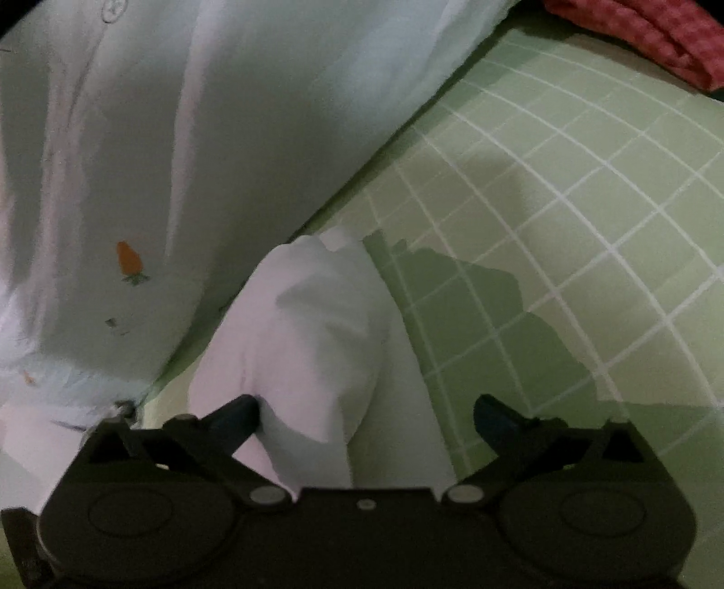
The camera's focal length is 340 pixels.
**Estimate the true distance between the spot at pixel (536,411) and the spot at pixel (450,106).
[1] 153 mm [2] 54 mm [3] 91 mm [4] 258 mm**
4

**Estimate the camera's range to the spot at pixel (580,250).
[1] 136 mm [2] 191 mm [3] 269 mm [4] 97 mm**
1

**Going by depth from the camera, is the spot at pixel (410,50) the nearer one relative to the spot at pixel (407,119)?
[1] Yes [2] No**
1

**From where the camera is, is the spot at pixel (536,411) the more distant one compared to the spot at pixel (402,270)?
[1] No [2] Yes**
1

**Which is the more faraway one, the spot at pixel (591,93) or the spot at pixel (450,106)?
[1] the spot at pixel (591,93) [2] the spot at pixel (450,106)**
2

